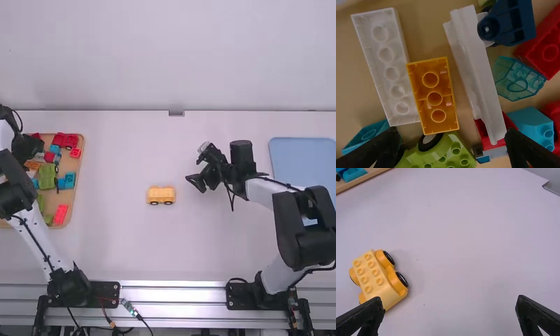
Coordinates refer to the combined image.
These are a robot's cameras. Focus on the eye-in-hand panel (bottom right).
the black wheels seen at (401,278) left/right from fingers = 7 cm to the left
